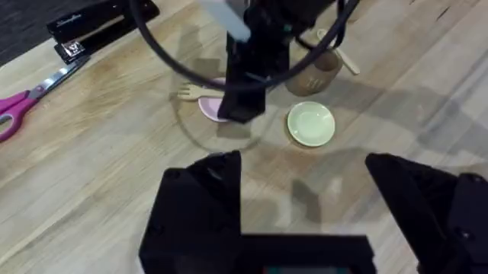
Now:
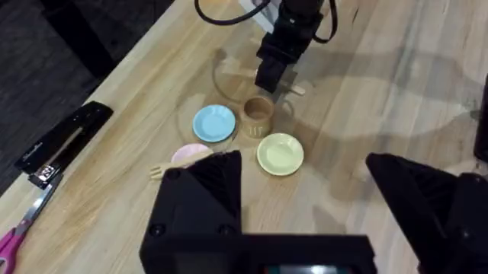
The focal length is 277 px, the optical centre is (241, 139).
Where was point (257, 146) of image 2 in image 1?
[291, 107]
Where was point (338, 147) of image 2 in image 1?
[369, 139]
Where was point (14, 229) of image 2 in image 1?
[27, 91]
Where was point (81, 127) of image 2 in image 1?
[123, 16]
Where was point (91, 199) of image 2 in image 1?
[111, 93]
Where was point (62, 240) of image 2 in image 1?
[72, 121]
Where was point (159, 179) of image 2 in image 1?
[184, 100]
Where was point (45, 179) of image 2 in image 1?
[71, 55]
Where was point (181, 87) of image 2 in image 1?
hidden
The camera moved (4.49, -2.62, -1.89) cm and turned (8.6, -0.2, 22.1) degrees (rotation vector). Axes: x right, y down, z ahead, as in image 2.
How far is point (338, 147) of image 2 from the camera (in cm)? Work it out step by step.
Match in image 1: (369, 139)
Lens distortion: small
With the camera's turn undone = (369, 139) rotated by (-8.6, 0.2, -22.1) degrees = (368, 131)
Parallax in x = 368 - 338 = 30 px
Pixels from centre = 368 - 241 = 127 px
Depth = (focal length * move right - pixels from centre * move ahead) / parallax = (277 * 4.49 - 127 * (-1.89)) / 30 = (1243.73 - (-240.03)) / 30 = 1483.76 / 30 = 49.5 cm
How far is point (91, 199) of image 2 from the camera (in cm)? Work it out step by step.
Match in image 1: (111, 93)
Lens distortion: small
With the camera's turn undone = (111, 93) rotated by (-8.6, 0.2, -22.1) degrees = (112, 186)
Parallax in x = 112 - 91 = 21 px
Pixels from centre = 112 - 241 = -129 px
Depth = (focal length * move right - pixels from centre * move ahead) / parallax = (277 * 4.49 - (-129) * (-1.89)) / 21 = (1243.73 - 243.81) / 21 = 999.92 / 21 = 47.6 cm
